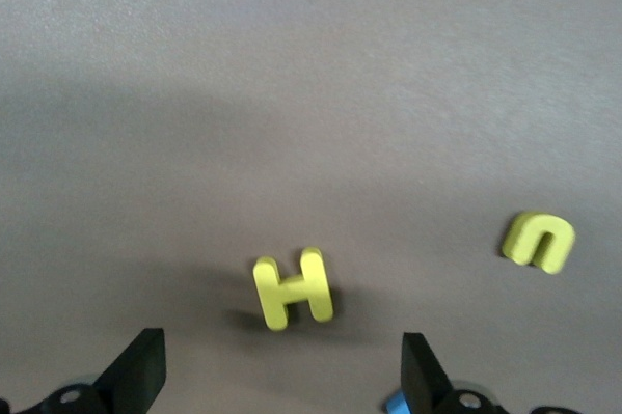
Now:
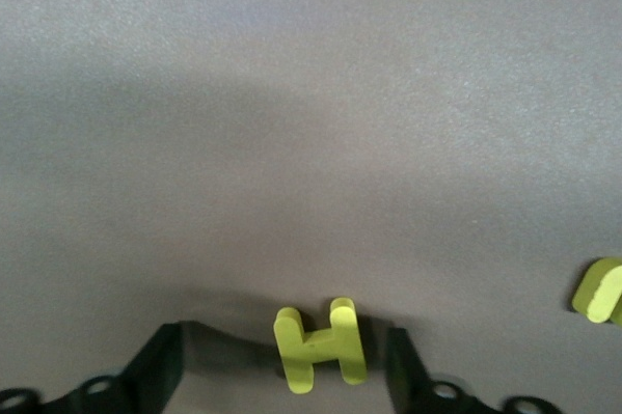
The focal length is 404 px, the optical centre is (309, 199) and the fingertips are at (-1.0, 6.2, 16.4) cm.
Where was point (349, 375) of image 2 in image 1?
[318, 312]
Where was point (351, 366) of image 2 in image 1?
[319, 305]
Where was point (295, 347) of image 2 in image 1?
[272, 289]
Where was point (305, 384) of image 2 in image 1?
[281, 320]
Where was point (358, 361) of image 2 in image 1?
[325, 300]
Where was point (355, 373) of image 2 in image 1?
[323, 310]
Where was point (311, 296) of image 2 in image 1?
[284, 246]
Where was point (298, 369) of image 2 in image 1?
[274, 308]
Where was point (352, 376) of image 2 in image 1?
[320, 313]
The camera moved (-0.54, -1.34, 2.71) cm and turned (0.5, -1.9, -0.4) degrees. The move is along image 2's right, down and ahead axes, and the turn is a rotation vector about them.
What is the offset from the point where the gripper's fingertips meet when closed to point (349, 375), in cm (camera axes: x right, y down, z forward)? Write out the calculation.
Same point in image 1: (318, 312)
Lens distortion: small
Without the rotation = (318, 312) rotated by (-0.5, 1.9, 0.4) degrees = (331, 316)
Disparity in y = 316 - 375 = -59 px
Pixels from centre = 316 - 199 = 117 px
Depth = (focal length · move down - pixels from centre · move ahead) / disparity = (404 · (-1.34) - 117 · 2.71) / (-59) = (-541.36 - 317.07) / (-59) = -858.43 / (-59) = 14.5 cm
Right of the camera = (x - centre x) · depth / focal length = (349 - 309) · 14.5 / 404 = 1.4 cm
Down from the camera = (y - centre y) · depth / focal length = (375 - 199) · 14.5 / 404 = 6.3 cm
From the fingertips = (right, down, depth) - fingertips = (1.4, 6.3, 14.5) - (-1.0, 6.2, 16.4) = (2.4, 0.1, -1.9) cm
If I closed now, would that point be between the fingertips? maybe
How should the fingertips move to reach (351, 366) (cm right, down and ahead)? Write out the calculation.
Same point in image 1: (319, 305)
Lens distortion: small
Without the rotation = (319, 305) rotated by (-0.5, 1.9, 0.4) degrees = (332, 309)
Disparity in y = 309 - 366 = -57 px
Pixels from centre = 309 - 199 = 110 px
Depth = (focal length · move down - pixels from centre · move ahead) / disparity = (404 · (-1.34) - 110 · 2.71) / (-57) = (-541.36 - 298.1) / (-57) = -839.46 / (-57) = 14.7 cm
Right of the camera = (x - centre x) · depth / focal length = (351 - 309) · 14.7 / 404 = 1.5 cm
Down from the camera = (y - centre y) · depth / focal length = (366 - 199) · 14.7 / 404 = 6.1 cm
From the fingertips = (right, down, depth) - fingertips = (1.5, 6.1, 14.7) - (-1.0, 6.2, 16.4) = (2.5, -0.1, -1.7) cm
If I closed now, would that point be between the fingertips? maybe
